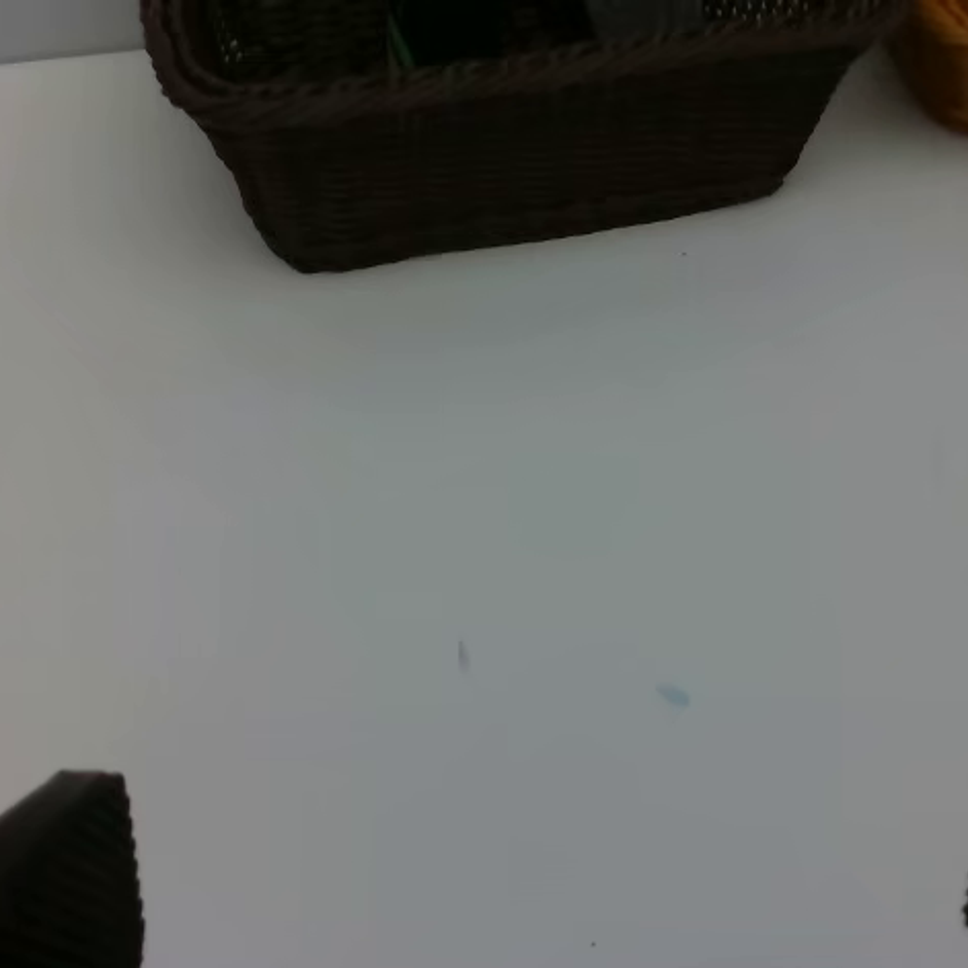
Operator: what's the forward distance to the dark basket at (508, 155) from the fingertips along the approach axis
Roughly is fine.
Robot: The dark basket at (508, 155): 17 in.
